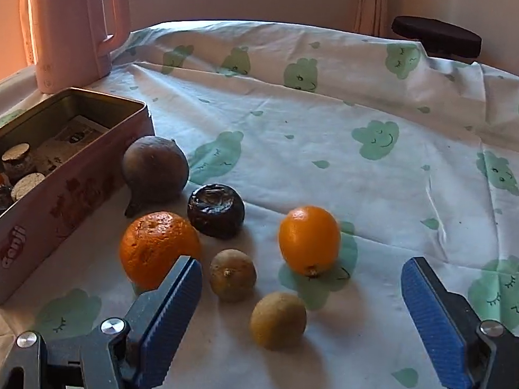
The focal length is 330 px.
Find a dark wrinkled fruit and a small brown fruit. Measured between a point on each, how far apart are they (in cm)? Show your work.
Dark wrinkled fruit: pixel (216, 208), depth: about 19.3 cm
Small brown fruit: pixel (277, 320), depth: about 13.6 cm
Offset in the image plane: about 6.1 cm
Depth offset = 19.3 - 13.6 = 5.7 cm
Total distance = sqrt(offset in the image plane^2 + depth offset^2) = sqrt(6.1^2 + 5.7^2) = 8.3 cm
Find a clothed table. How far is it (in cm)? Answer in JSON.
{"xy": [402, 105], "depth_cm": 34.3}
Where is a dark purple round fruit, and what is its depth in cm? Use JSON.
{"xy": [155, 169], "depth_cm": 19.9}
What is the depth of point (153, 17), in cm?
111.7
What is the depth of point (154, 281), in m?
0.147
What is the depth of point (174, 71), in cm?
40.4
